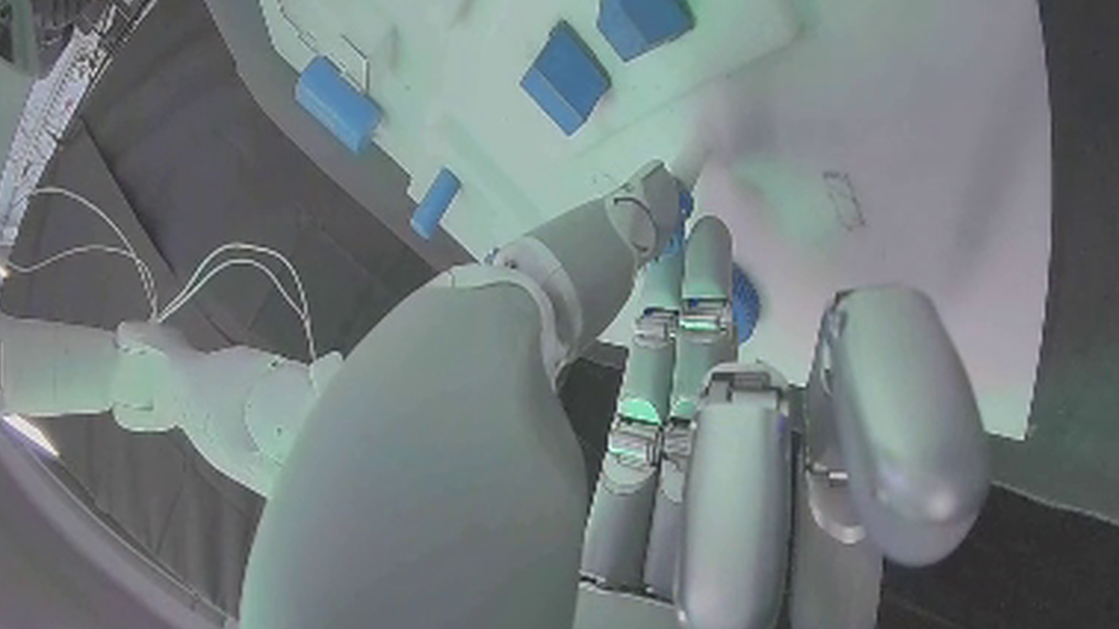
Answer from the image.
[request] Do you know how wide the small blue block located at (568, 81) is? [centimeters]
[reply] 2.0 cm
